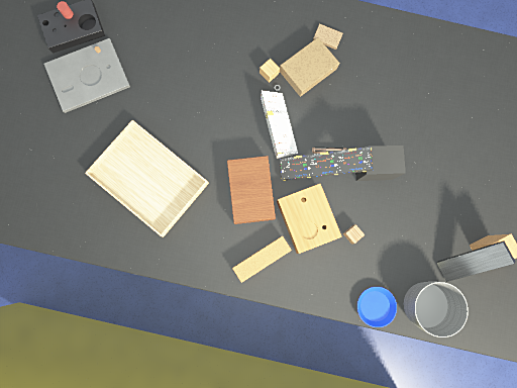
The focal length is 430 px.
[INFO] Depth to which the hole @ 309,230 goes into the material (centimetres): 0.3 cm
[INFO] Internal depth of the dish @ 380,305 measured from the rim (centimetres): 1.3 cm
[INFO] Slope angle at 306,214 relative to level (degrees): 0°
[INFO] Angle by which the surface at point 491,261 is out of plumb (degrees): 42°
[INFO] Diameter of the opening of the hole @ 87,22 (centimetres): 3.9 cm
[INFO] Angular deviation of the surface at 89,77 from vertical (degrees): 90°
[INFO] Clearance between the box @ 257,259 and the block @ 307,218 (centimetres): 1.0 cm
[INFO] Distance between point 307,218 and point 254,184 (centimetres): 13.1 cm
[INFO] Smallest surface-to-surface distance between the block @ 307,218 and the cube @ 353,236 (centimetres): 1.3 cm
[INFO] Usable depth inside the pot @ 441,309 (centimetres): 7.2 cm
